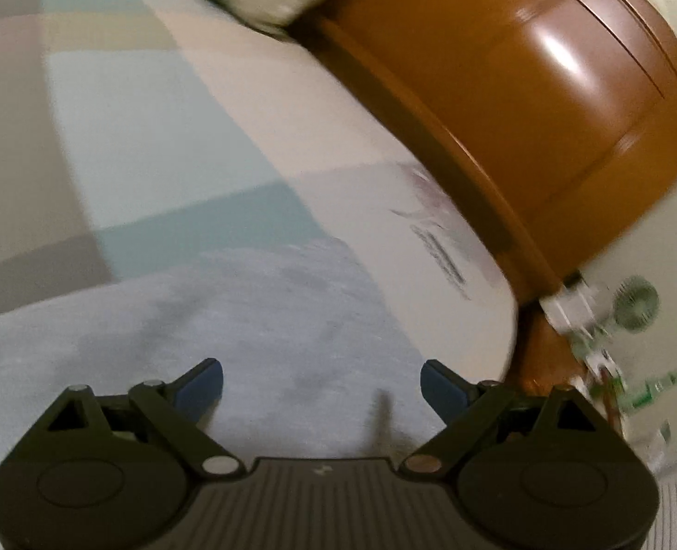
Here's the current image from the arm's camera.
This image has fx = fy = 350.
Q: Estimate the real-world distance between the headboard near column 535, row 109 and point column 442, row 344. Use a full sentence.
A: The headboard near column 535, row 109 and point column 442, row 344 are 41.2 centimeters apart.
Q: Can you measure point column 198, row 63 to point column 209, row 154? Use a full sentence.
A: Point column 198, row 63 and point column 209, row 154 are 15.2 centimeters apart.
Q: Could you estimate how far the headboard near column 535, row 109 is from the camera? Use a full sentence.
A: Looking through the camera, the headboard near column 535, row 109 is about 42.4 centimeters away.
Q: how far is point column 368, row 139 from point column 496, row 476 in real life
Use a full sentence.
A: The actual distance between point column 496, row 476 and point column 368, row 139 is close to 40.3 centimeters.
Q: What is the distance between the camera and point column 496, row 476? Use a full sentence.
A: From the look of it, point column 496, row 476 is 5.0 centimeters from the camera.
